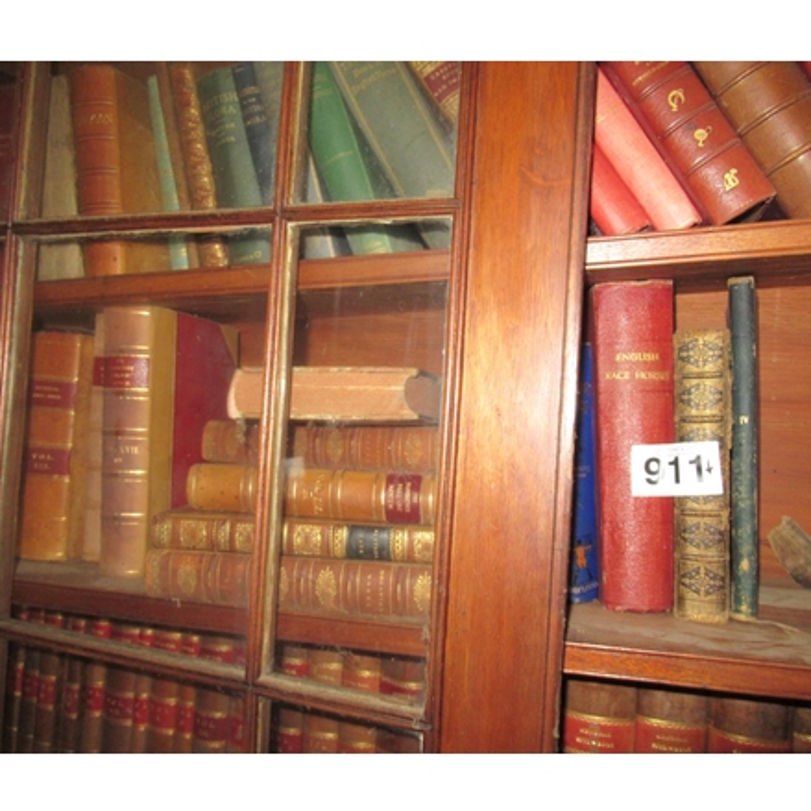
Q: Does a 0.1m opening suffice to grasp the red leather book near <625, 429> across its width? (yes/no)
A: yes
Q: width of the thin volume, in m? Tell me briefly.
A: Measured across, the thin volume comes to 0.017m.
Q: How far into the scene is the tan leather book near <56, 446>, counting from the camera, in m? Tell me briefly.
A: From the viewpoint of this photo, the tan leather book near <56, 446> is 0.587m away.
